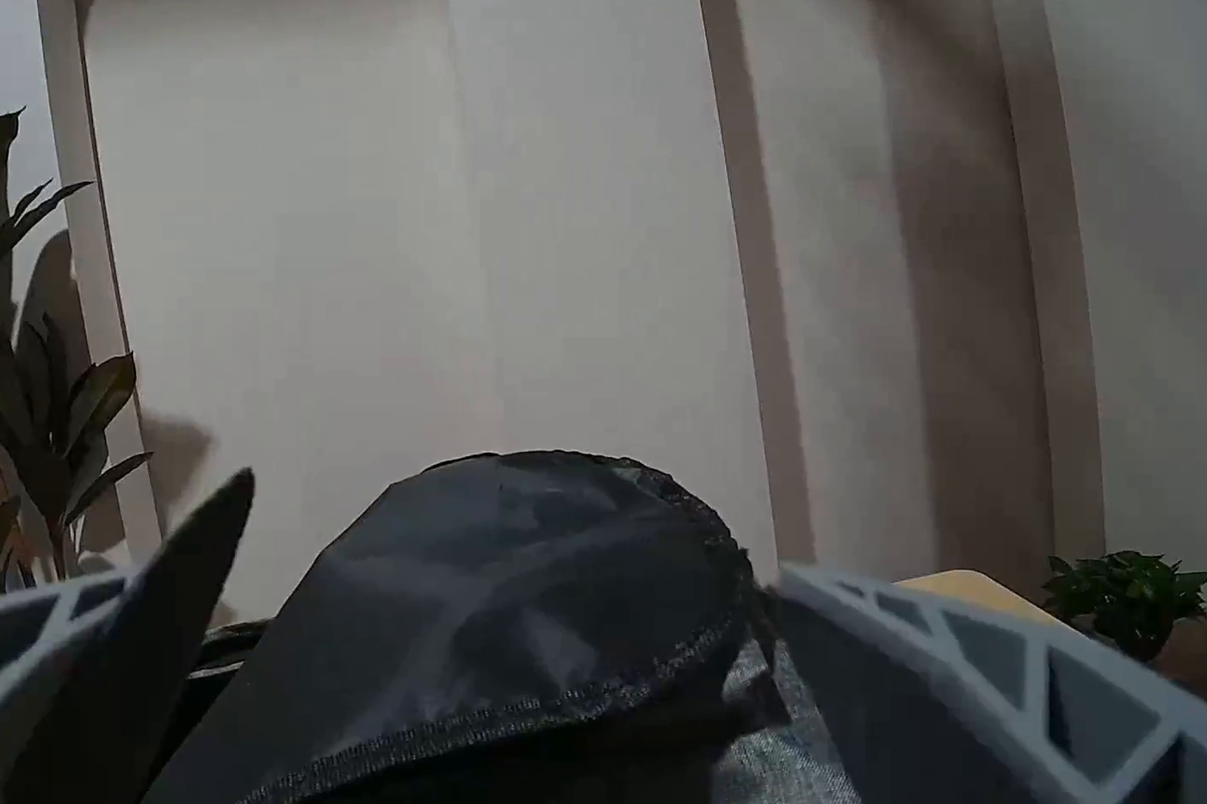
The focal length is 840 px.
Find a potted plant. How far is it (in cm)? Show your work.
Position in the image: (1130, 594)
Opposite edges: (1051, 572), (1178, 620)
Size in the image = √((1178 - 1051)² + (620 - 572)²) = 136 px
Actual size ≈ 26.3 cm
Distance from the camera = focal length · actual size / size in the image = 840 · 26.3 / 136 = 162.4 cm
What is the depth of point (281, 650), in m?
0.288
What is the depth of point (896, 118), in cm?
184.8
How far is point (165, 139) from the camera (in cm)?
175.6
